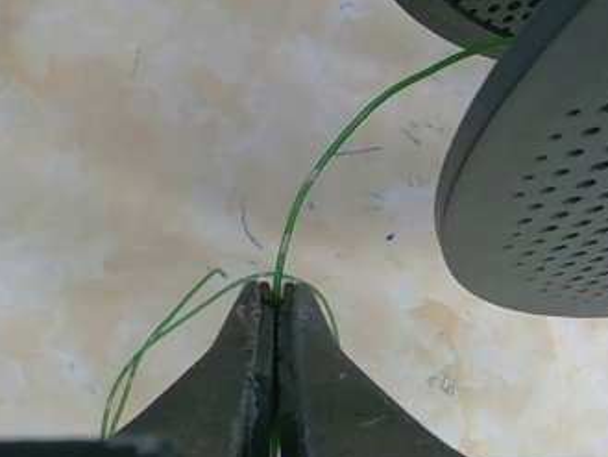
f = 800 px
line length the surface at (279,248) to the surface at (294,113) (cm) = 5.9
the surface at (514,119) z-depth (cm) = 7.9
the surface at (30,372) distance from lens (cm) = 31.4
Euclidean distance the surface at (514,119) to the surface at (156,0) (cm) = 29.1
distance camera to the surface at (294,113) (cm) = 34.0
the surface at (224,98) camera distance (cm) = 33.9
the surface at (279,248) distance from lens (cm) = 32.9
